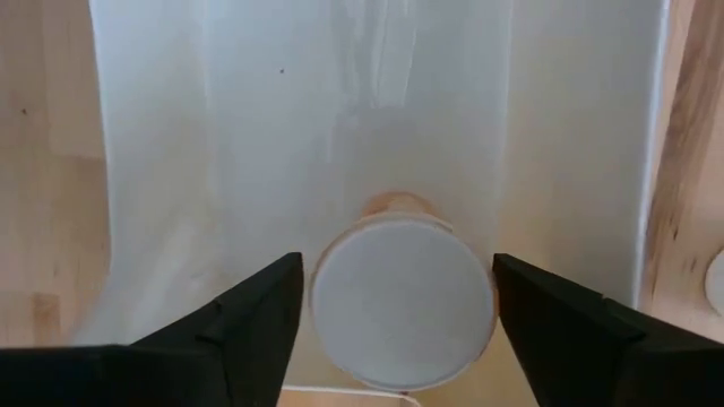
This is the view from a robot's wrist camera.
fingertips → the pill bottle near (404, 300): 2.6 cm
